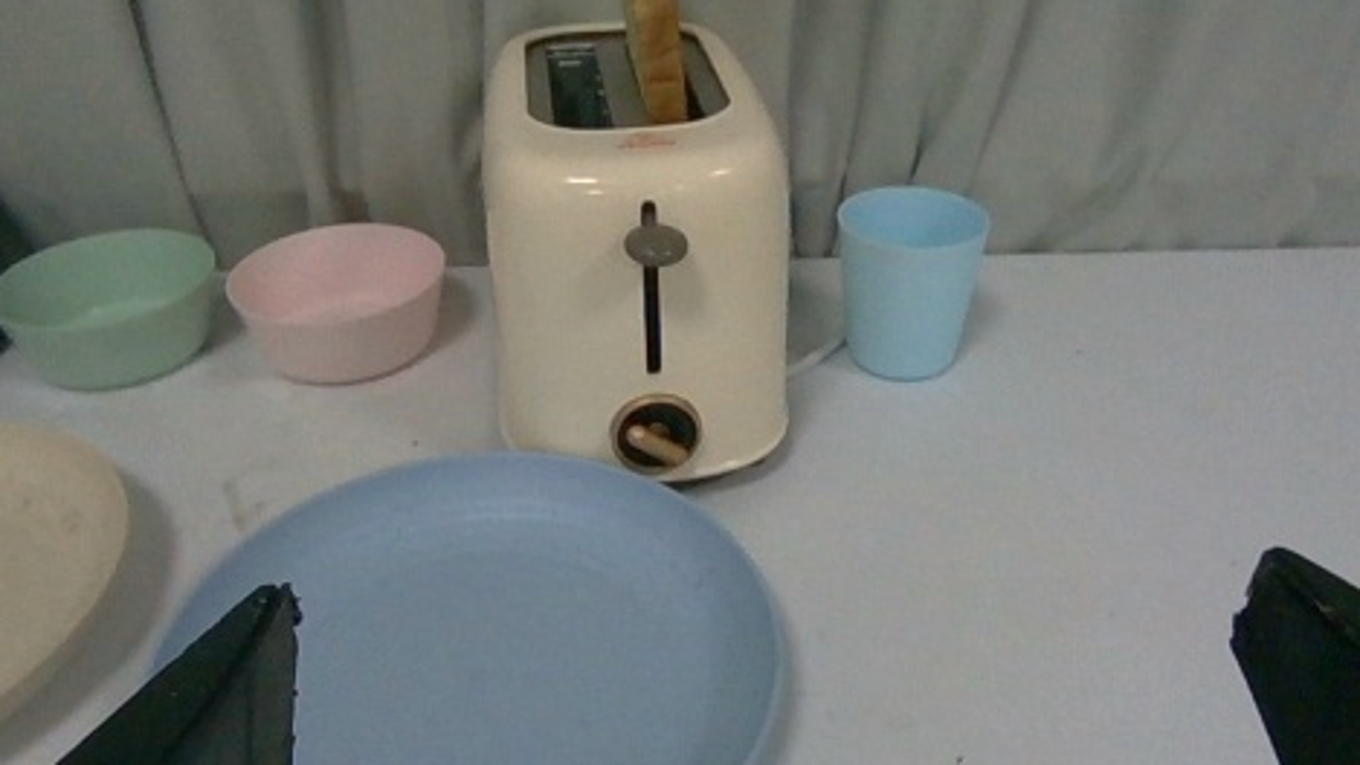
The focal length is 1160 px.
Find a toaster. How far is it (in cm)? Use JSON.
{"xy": [636, 233], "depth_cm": 45.0}
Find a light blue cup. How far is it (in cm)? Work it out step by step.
Position in the image: (932, 268)
Opposite edges: (913, 186), (913, 378)
Size in pixels = 378 - 186 = 192 px
Actual size ≈ 10.3 cm
Distance = focal length × actual size / size in pixels = 1160 × 10.3 / 192 = 62.2 cm
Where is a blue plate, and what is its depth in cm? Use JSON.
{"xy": [540, 644], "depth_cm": 44.5}
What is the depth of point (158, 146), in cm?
66.6
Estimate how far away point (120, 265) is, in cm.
67.6
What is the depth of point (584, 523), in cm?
49.5
